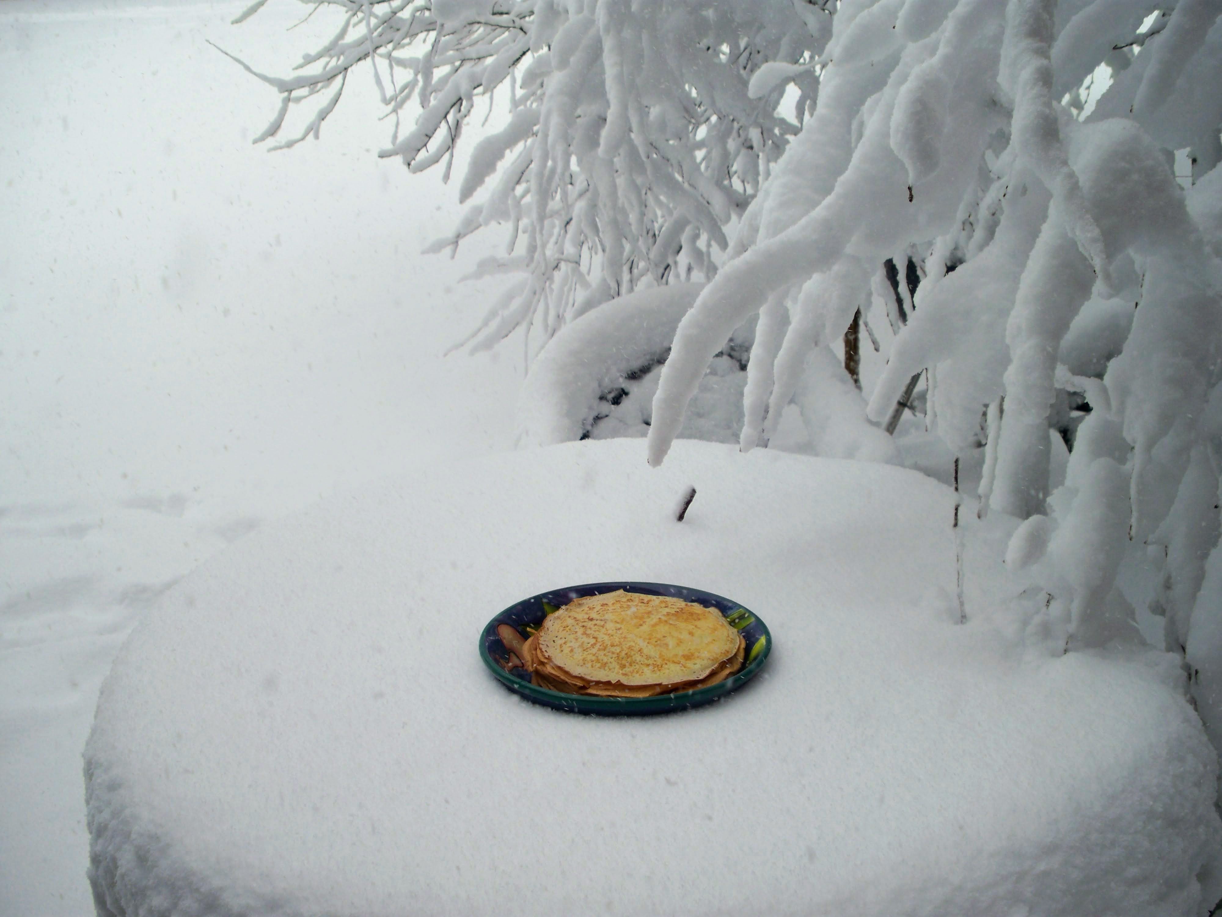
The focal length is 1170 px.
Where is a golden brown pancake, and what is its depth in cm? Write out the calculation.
Location: (632, 646)
Opposite edges: (525, 648), (744, 643)
Size in the image = sqrt((744 - 525)^2 + (648 - 643)^2) = 219 px
Actual size: about 20.1 cm
Depth = focal length * actual size / size in the image = 1170 * 20.1 / 219 = 107.4 cm
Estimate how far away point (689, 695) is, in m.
0.990
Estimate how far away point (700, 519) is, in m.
1.404
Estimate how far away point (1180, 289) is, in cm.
100.3
